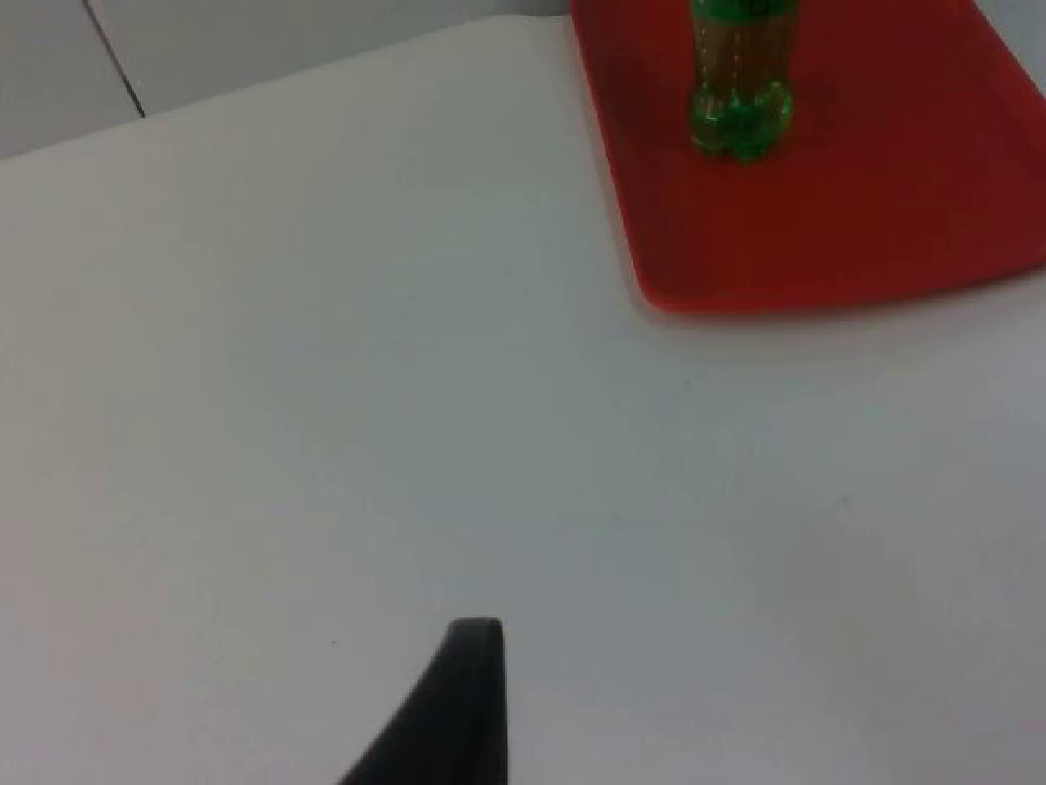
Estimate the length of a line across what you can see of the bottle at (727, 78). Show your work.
True size ≈ 5.3 cm
Opposite edges: (694, 77), (787, 80)
Size in pixels = √((787 - 694)² + (80 - 77)²) = 93 px
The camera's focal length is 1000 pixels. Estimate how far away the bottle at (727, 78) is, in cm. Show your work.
Distance from the camera = focal length × true size / size in pixels = 1000 × 5.3 / 93 = 57.0 cm
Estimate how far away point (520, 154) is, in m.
0.647
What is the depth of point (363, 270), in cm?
59.7
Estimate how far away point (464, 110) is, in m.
0.684
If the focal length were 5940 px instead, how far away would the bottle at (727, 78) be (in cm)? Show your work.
Distance from the camera = focal length × true size / size in pixels = 5940 × 5.3 / 93 = 338.5 cm
